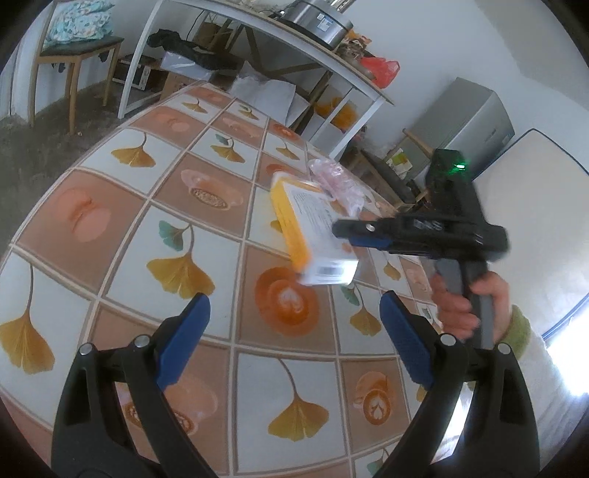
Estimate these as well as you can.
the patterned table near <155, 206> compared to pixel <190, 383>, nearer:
pixel <190, 383>
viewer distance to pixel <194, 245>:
17 cm
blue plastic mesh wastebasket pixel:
no blue plastic mesh wastebasket in view
